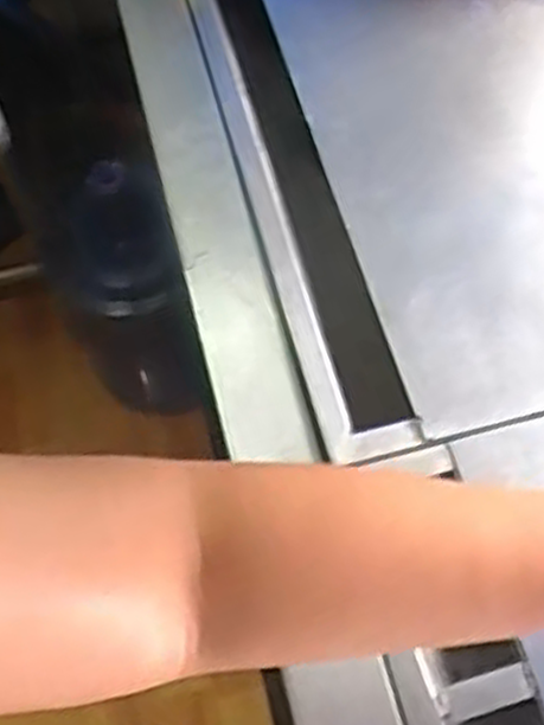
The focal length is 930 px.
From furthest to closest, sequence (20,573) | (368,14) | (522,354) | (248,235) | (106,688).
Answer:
(368,14), (248,235), (522,354), (106,688), (20,573)

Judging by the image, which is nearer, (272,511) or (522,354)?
(272,511)

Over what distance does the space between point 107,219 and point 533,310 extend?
564 mm

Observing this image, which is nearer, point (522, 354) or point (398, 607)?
point (398, 607)

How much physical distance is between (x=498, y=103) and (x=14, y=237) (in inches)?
33.09

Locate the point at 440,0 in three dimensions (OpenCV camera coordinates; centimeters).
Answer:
(19.8, -42.6, 104.9)

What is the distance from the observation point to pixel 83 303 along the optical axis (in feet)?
4.077

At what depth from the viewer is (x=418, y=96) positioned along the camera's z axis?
100.2 cm

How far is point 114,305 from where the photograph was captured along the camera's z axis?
121.9 centimetres

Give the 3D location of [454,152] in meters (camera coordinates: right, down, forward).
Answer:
(0.193, -0.223, 0.958)

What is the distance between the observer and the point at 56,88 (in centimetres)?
147.9

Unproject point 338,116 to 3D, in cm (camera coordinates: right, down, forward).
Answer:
(7.2, -26.8, 98.6)

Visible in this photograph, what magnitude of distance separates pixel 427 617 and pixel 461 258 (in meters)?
0.579

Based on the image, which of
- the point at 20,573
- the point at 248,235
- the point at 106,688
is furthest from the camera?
the point at 248,235

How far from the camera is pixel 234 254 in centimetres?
90.7

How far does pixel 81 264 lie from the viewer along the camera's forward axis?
1.219 m

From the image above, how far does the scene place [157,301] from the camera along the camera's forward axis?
120.0 centimetres

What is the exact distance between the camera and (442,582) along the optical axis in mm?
356

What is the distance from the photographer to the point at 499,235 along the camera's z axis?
0.898 meters

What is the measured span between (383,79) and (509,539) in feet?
2.490

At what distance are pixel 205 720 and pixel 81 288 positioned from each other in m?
0.600

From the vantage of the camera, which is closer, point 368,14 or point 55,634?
point 55,634

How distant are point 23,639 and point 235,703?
1087 mm
